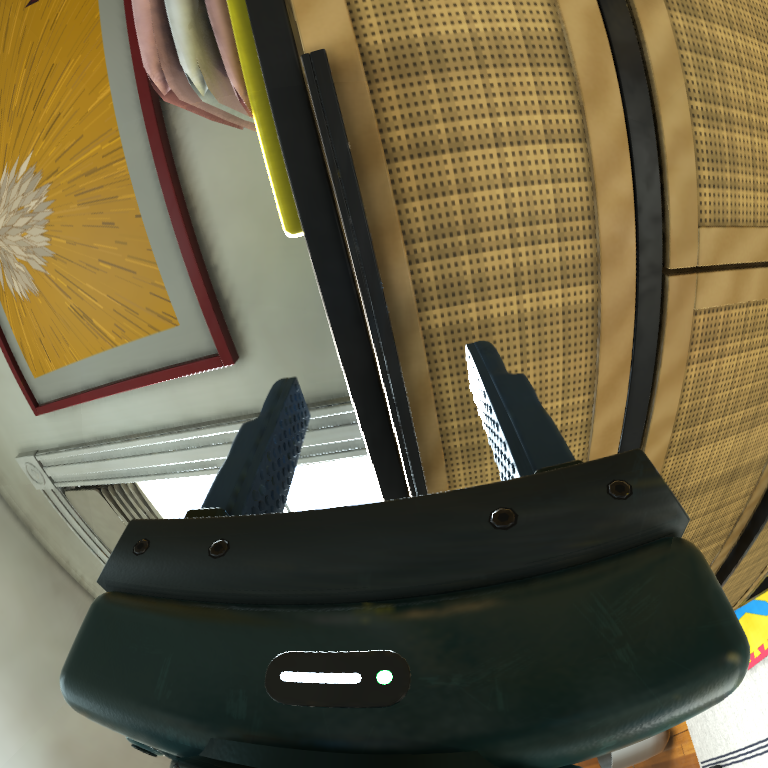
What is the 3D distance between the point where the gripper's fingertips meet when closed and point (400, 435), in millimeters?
71

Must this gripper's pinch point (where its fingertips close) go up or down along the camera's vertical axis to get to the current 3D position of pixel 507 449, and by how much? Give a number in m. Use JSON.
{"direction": "down", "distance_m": 0.017}

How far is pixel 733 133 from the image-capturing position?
0.13 meters

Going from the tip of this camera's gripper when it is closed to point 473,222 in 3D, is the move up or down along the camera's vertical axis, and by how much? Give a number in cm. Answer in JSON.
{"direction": "up", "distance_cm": 8.1}

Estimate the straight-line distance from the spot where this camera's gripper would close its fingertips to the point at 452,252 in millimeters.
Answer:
84

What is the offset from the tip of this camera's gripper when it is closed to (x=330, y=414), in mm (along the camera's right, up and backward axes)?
(-103, -59, -581)

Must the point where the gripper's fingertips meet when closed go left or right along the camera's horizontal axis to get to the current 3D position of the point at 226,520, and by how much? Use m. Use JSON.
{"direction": "left", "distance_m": 0.031}

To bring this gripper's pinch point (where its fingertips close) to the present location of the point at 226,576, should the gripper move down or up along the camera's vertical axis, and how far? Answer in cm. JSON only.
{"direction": "down", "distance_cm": 3.4}

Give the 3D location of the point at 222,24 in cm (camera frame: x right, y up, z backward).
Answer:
(-10.6, 23.6, -15.8)

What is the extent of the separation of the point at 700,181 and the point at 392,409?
0.24 m

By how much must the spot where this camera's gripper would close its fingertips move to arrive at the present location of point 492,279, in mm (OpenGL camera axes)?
(58, 55, -43)

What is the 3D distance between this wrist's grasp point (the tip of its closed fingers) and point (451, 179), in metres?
0.11

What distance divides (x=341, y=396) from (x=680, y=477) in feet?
1.95

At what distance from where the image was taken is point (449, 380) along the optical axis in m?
0.23

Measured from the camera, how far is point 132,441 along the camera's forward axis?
787mm

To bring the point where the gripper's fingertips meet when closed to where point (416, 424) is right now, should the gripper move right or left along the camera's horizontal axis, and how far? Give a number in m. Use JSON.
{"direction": "right", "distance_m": 0.020}

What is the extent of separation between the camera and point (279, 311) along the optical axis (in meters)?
0.66

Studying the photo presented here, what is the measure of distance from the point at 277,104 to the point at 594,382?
9.63 inches

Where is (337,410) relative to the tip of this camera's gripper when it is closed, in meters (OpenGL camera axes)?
(-0.088, -0.051, -0.576)

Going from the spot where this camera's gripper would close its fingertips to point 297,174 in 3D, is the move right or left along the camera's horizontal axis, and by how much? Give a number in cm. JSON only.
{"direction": "left", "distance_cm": 4.3}
